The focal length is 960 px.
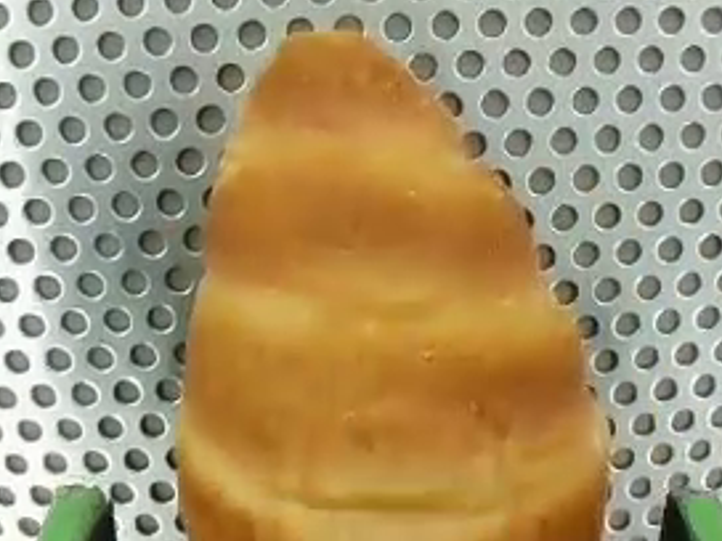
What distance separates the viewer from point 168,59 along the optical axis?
161mm

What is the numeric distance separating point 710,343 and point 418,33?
81 millimetres

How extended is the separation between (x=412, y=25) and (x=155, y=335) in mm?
72

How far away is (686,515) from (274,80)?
8.6 centimetres

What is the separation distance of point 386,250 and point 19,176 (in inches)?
2.99

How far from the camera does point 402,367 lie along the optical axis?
12.9cm

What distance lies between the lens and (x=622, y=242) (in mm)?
171

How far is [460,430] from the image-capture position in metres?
0.129

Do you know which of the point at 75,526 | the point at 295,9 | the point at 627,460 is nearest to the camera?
the point at 75,526

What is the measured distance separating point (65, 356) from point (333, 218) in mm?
72

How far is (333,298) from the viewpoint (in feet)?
0.428

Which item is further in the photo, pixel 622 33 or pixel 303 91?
pixel 622 33

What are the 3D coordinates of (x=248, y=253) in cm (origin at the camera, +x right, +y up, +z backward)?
(-1.6, 0.2, -13.5)

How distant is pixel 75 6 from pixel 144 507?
9.5 centimetres

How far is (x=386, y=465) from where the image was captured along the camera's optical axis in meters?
0.127

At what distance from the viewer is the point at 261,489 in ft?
0.433

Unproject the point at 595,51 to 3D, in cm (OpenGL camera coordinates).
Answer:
(4.1, 3.8, -16.2)

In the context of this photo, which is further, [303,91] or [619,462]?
[619,462]

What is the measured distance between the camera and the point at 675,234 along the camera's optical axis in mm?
171

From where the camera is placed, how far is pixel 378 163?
13.3 centimetres

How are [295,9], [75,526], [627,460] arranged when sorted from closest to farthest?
1. [75,526]
2. [295,9]
3. [627,460]

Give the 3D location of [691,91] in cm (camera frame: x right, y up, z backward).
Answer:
(6.0, 3.2, -16.5)

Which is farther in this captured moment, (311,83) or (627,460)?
(627,460)
